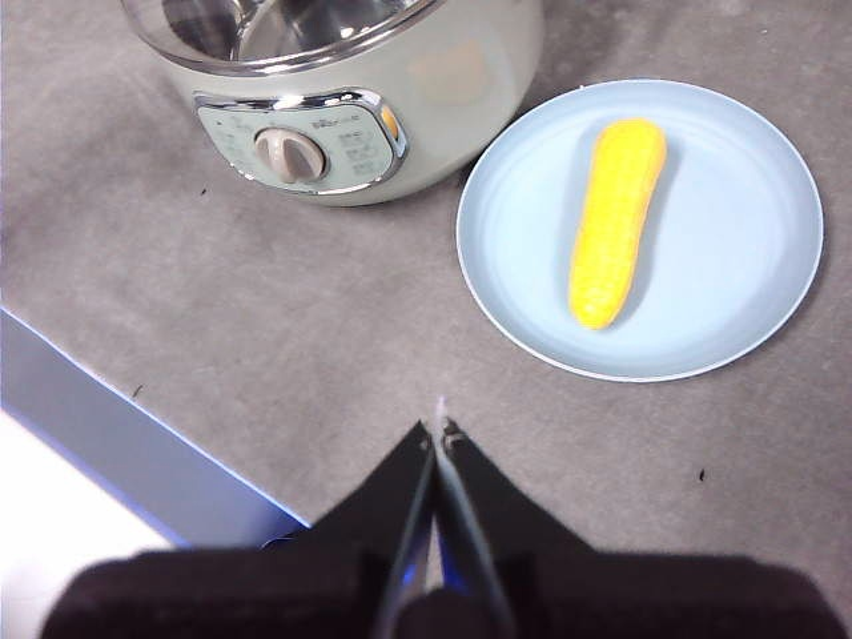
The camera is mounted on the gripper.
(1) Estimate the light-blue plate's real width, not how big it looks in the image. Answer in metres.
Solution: 0.200
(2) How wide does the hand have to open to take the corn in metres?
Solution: 0.033
